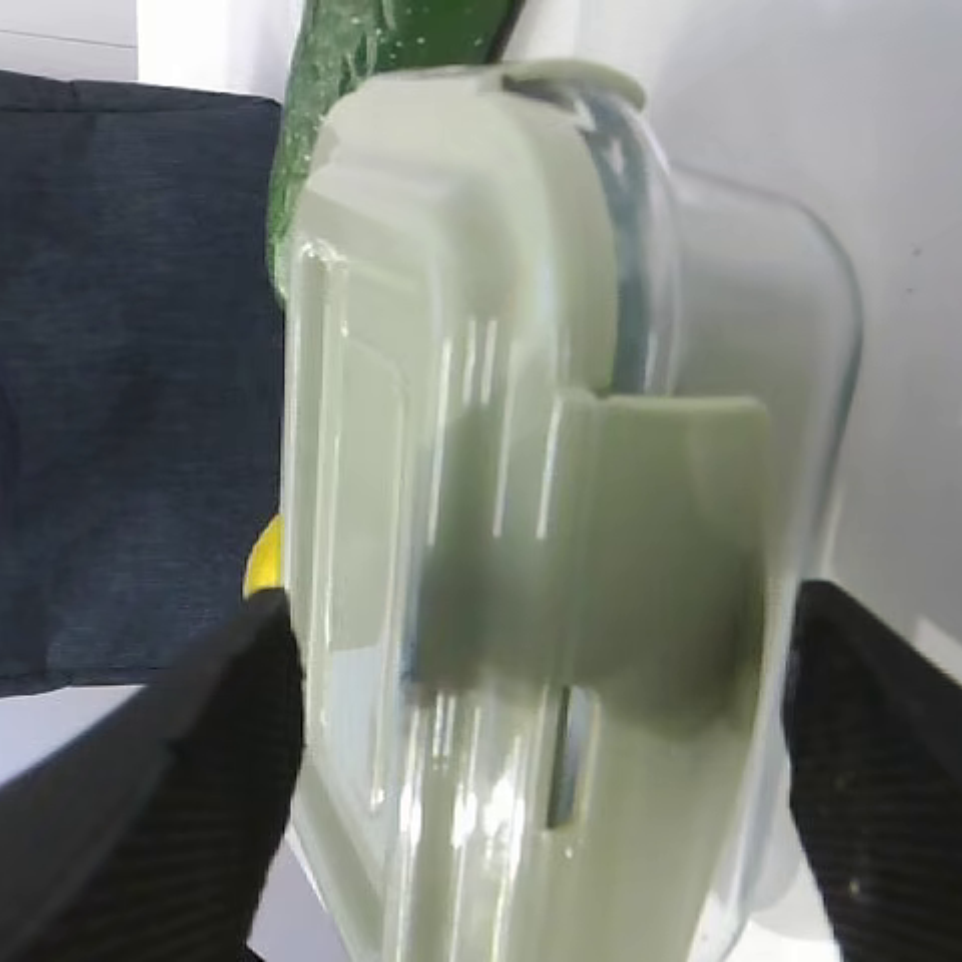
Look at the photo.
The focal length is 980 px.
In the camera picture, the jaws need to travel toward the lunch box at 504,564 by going up.
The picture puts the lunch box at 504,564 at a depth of eleven centimetres.
